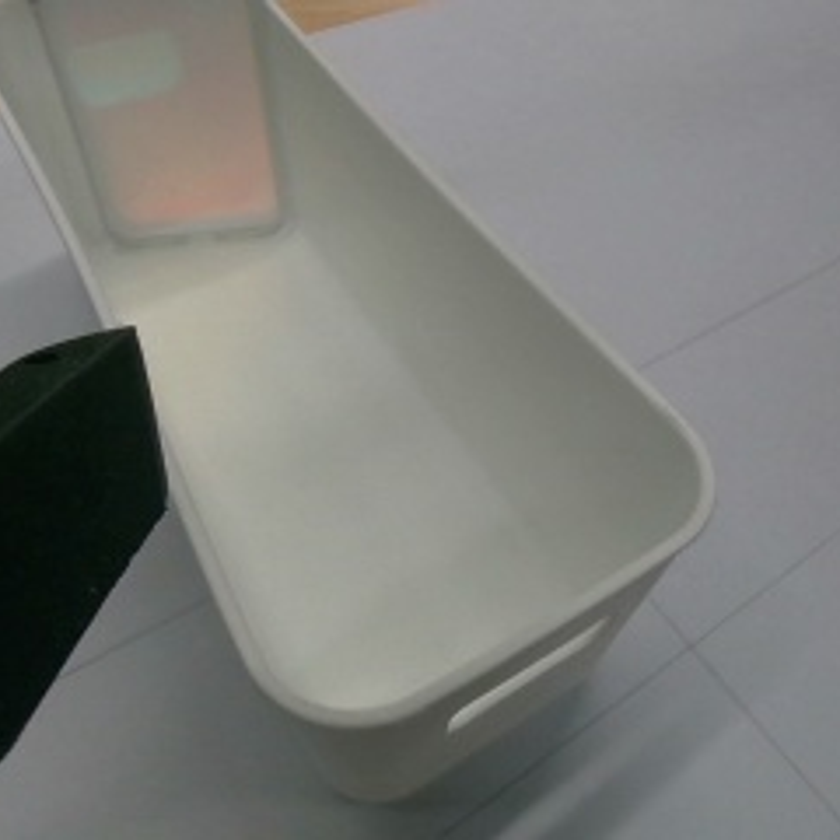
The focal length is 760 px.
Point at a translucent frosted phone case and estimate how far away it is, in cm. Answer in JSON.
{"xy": [155, 57], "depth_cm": 27.5}
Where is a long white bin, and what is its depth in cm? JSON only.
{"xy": [442, 481], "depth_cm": 25.8}
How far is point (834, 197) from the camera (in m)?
0.375
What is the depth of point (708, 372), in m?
0.299
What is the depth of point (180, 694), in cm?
21.1
